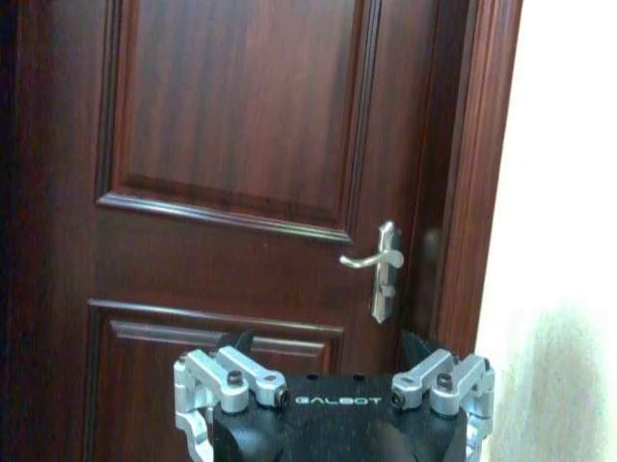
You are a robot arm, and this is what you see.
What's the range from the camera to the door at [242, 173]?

Roughly 54.0 cm.

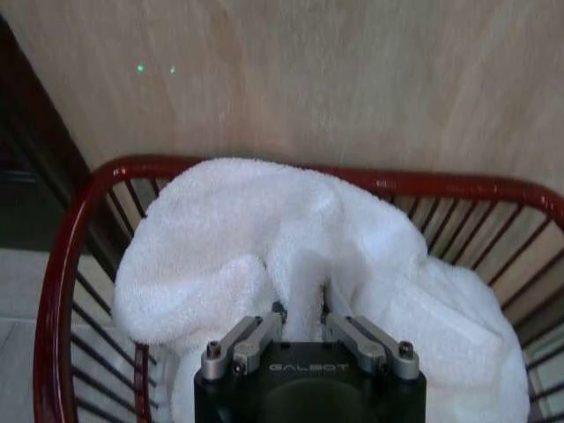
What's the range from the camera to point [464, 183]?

Roughly 24.6 cm.

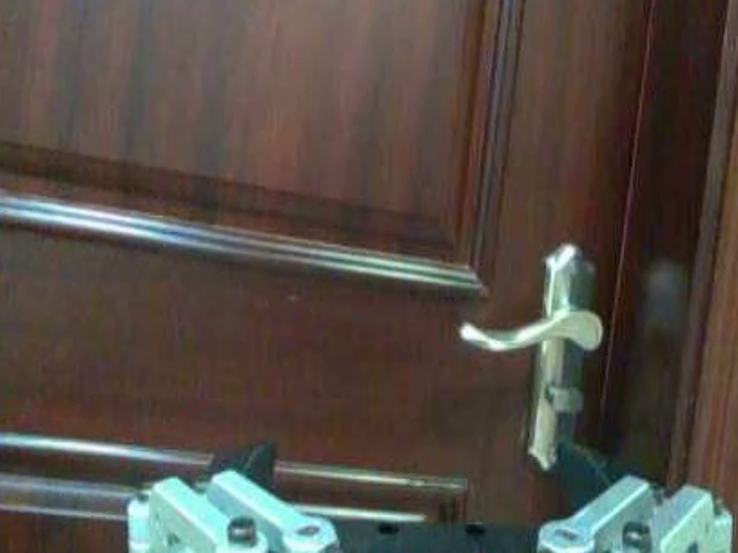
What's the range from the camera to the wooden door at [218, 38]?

Roughly 44.8 cm.

